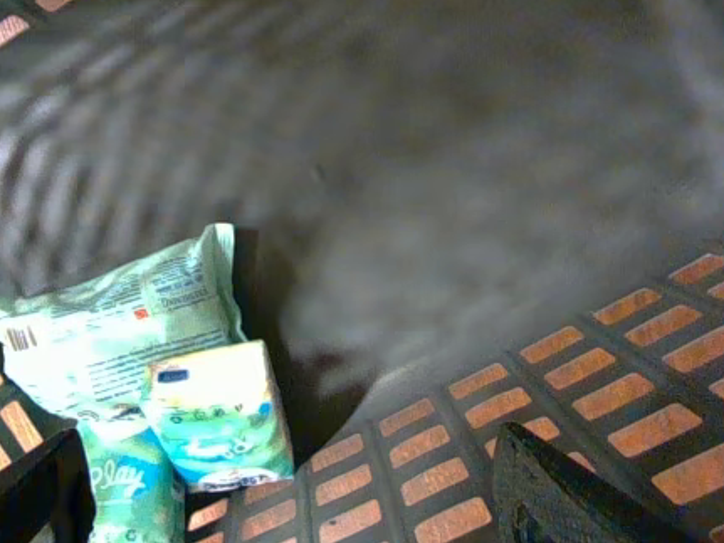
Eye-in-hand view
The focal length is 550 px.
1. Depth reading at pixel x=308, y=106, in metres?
0.251 m
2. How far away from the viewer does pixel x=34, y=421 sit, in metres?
0.248 m
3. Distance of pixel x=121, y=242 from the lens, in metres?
0.254 m
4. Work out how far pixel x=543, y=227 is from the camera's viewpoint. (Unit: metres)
0.267 m
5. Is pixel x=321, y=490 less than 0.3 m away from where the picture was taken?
yes
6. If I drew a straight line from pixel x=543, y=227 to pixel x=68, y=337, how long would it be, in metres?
0.221 m
